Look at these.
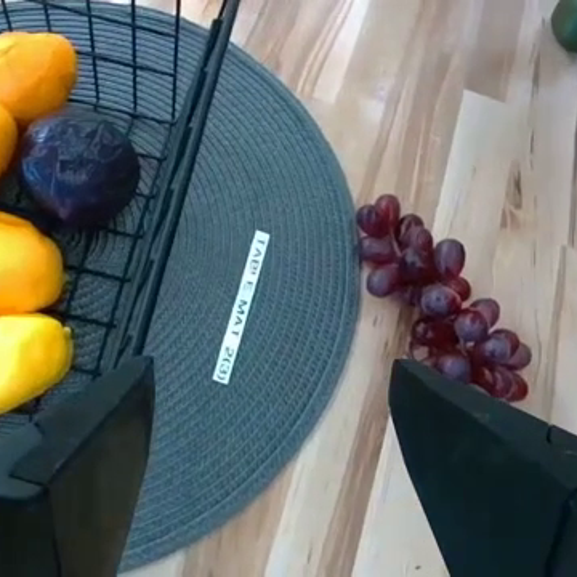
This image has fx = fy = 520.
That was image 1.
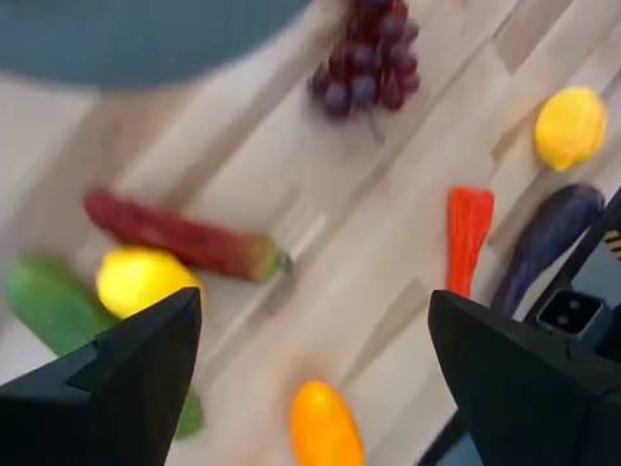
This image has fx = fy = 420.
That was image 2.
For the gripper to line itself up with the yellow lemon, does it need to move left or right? right
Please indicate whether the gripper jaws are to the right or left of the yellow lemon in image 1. right
